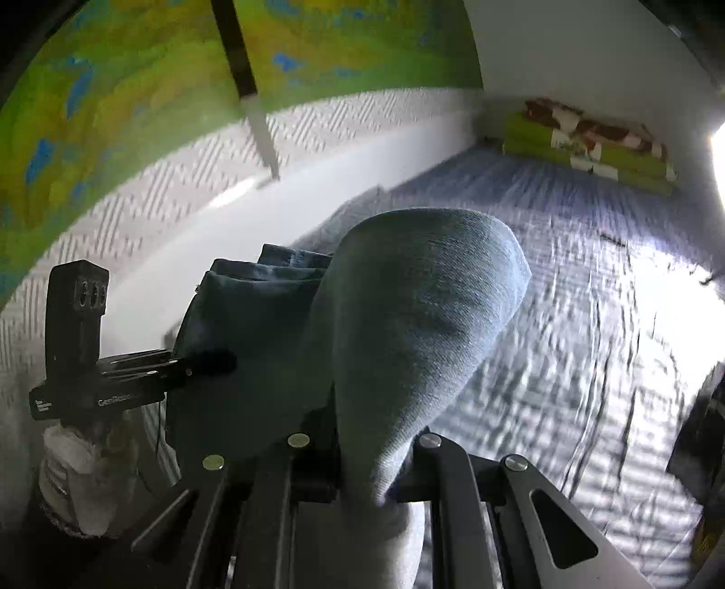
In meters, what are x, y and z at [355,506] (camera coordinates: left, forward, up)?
(0.002, 0.070, -0.057)

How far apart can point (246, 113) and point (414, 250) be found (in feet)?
2.095

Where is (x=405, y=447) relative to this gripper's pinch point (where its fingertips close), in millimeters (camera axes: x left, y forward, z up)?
(-10, -59, 0)

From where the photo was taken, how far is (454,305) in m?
0.076

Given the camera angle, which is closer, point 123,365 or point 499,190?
point 123,365

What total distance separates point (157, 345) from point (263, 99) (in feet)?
2.064

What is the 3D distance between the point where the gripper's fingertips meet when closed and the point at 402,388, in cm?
6.1

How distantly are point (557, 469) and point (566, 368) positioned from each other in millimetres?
144

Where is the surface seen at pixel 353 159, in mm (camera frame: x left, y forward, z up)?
(30, 798, 488)

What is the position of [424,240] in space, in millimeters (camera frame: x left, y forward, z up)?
(-19, 84, 23)

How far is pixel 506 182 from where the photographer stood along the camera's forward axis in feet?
2.712

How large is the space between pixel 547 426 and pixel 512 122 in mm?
1335

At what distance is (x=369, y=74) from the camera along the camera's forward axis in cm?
64.3

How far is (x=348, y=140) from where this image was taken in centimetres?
70.0

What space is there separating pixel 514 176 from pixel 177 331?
47.14 inches

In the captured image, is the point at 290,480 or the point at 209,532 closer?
the point at 209,532

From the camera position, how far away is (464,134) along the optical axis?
3.946ft

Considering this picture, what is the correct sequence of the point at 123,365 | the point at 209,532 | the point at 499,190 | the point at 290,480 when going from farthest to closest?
the point at 499,190
the point at 123,365
the point at 290,480
the point at 209,532

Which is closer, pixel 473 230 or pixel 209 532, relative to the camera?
pixel 209 532

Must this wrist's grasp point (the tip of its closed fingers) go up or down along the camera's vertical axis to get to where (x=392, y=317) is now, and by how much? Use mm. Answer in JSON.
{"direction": "up", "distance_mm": 36}

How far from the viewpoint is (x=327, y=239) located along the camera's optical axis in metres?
0.714

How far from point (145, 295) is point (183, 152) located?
31.8cm

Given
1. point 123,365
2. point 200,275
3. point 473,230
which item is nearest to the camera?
point 473,230

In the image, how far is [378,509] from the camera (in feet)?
0.223

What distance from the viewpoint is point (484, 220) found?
86mm

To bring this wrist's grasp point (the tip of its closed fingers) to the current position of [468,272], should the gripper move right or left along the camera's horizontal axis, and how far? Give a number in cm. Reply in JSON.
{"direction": "right", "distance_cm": 3.0}

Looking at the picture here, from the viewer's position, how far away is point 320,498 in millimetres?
64
